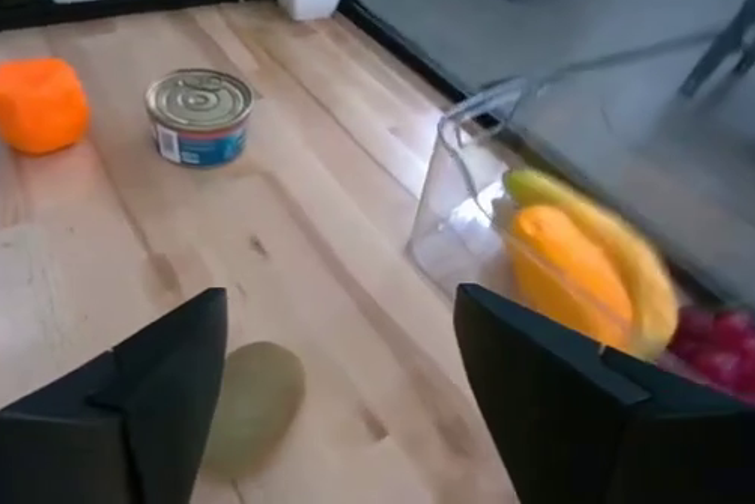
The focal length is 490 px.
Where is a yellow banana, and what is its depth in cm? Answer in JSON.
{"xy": [534, 188], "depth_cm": 39.0}
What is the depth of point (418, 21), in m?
2.62
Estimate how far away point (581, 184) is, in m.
0.43
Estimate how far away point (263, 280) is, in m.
0.33
